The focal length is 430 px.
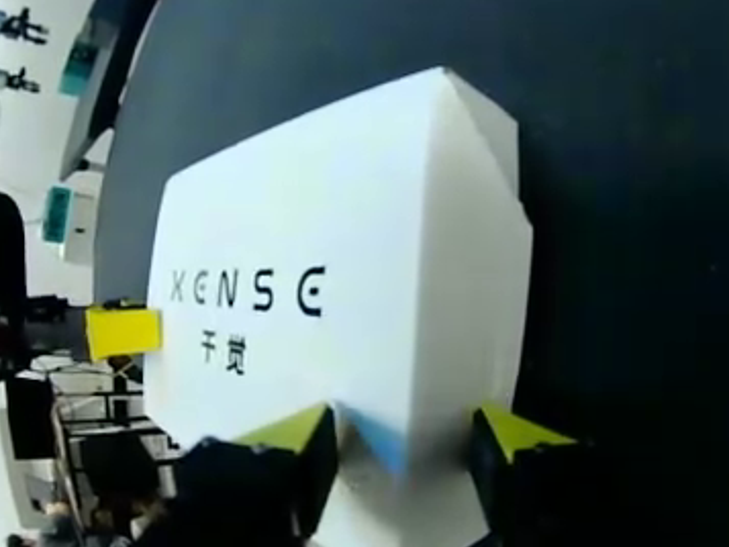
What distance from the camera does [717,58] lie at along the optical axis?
0.270 ft

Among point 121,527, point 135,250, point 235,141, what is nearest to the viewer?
point 235,141

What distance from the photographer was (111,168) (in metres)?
0.605

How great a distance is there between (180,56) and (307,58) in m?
0.294

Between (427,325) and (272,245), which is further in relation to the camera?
(272,245)

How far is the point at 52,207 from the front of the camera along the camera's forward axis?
6.918 feet

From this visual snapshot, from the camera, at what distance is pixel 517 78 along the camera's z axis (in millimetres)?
133

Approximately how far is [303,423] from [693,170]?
12.3cm

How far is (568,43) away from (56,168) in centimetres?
314.0

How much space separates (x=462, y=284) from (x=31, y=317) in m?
0.221

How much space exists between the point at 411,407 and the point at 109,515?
2849mm

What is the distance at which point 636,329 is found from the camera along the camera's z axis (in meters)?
0.101

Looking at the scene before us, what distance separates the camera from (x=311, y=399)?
0.119 meters

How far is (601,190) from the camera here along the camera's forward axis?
0.111 meters

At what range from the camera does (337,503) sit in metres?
0.110

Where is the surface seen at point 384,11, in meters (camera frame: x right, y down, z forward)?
(0.008, -0.130, 0.184)

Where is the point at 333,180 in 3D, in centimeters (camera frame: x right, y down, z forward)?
(-0.9, -2.7, 12.2)

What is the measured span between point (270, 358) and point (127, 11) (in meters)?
1.411

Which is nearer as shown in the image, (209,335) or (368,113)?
(368,113)

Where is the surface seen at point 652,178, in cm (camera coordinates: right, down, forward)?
(8.2, -2.6, 10.0)

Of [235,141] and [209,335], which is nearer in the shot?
[209,335]

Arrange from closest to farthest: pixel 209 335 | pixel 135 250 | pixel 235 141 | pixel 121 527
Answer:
pixel 209 335, pixel 235 141, pixel 135 250, pixel 121 527

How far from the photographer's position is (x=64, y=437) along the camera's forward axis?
1.190 meters
